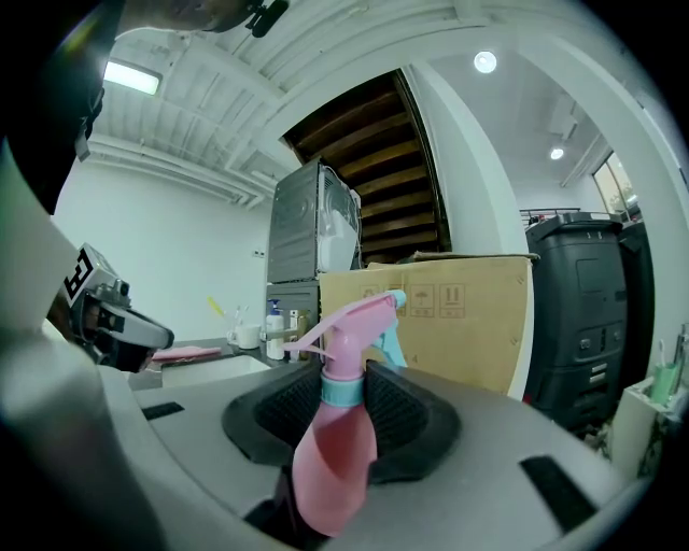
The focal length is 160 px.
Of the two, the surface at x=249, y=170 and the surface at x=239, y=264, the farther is the surface at x=239, y=264.
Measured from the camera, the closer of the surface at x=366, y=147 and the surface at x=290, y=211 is the surface at x=290, y=211.
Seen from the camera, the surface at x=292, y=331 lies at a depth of 0.4 metres.
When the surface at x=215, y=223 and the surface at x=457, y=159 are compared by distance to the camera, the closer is the surface at x=457, y=159.
